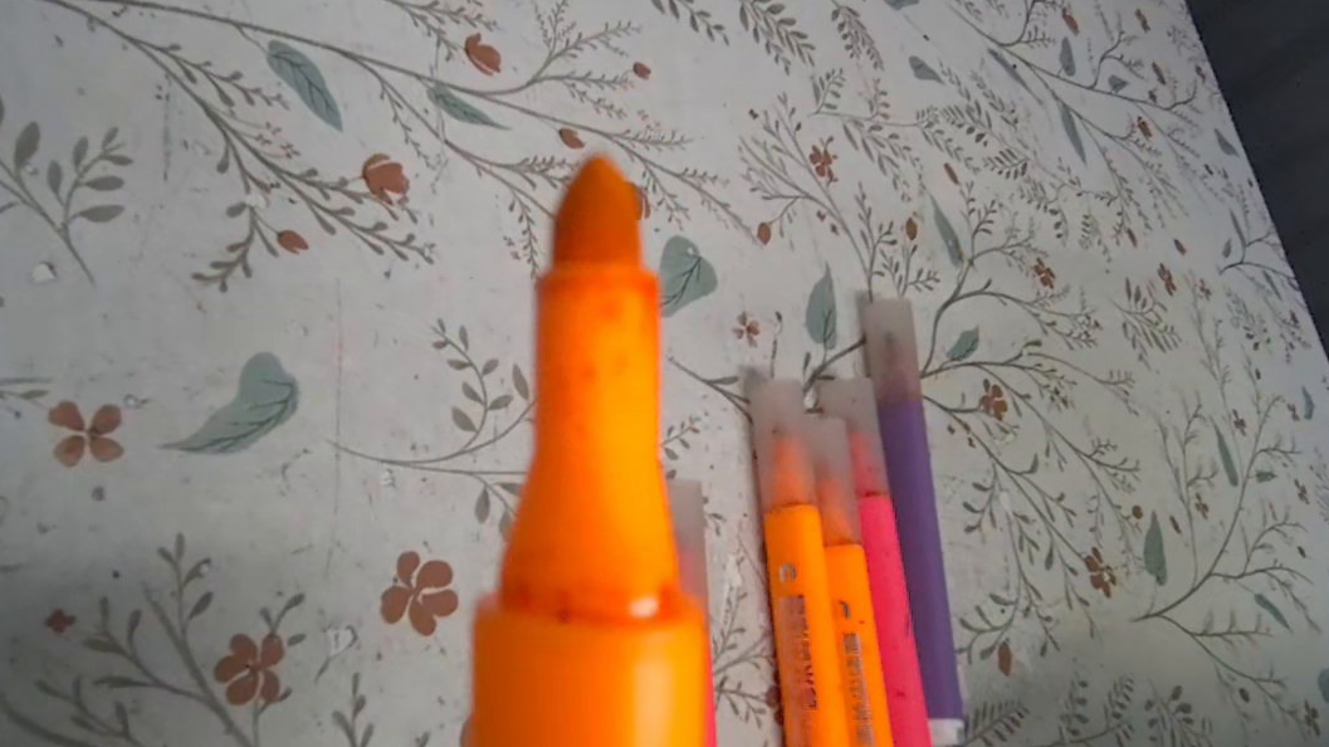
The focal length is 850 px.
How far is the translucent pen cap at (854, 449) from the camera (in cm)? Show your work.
Physical span ≈ 3.5 cm
Edges: (843, 379), (862, 495)
Span in the image = sqrt((862 - 843)^2 + (495 - 379)^2) = 118 px
Depth = focal length * physical span / span in the image = 850 * 3.5 / 118 = 25.2 cm
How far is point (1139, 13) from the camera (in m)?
0.549
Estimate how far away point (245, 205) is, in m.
0.181
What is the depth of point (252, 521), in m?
0.164
